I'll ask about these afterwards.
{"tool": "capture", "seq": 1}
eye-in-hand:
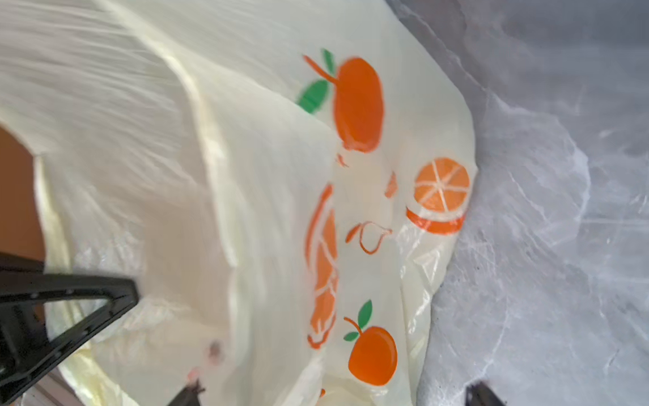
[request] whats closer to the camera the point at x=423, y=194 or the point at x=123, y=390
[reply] The point at x=123, y=390.
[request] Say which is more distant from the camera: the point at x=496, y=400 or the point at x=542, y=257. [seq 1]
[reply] The point at x=542, y=257.
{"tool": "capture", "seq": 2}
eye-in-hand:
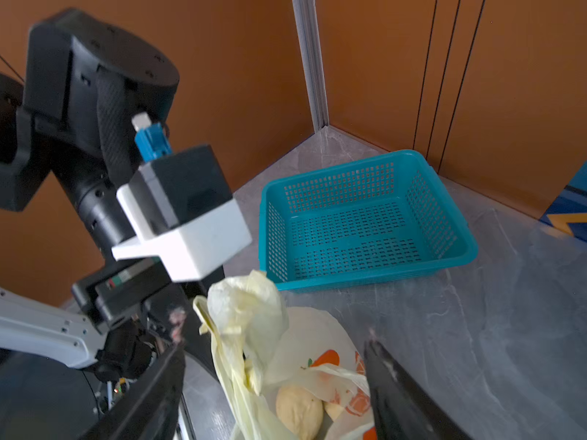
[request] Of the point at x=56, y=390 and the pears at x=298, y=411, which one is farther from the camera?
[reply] The point at x=56, y=390.
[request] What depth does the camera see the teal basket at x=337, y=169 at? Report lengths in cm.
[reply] Approximately 57.5 centimetres.
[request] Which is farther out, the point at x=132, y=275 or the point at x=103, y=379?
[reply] The point at x=103, y=379.
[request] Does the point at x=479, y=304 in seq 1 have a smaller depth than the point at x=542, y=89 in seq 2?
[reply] Yep.
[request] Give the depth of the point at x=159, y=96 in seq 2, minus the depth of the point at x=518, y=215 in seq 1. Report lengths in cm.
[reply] -17.0 centimetres.
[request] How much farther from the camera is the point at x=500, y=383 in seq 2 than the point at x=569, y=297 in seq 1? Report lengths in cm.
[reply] 10.1 centimetres.
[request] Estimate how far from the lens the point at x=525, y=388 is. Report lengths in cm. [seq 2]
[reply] Approximately 38.4 centimetres.
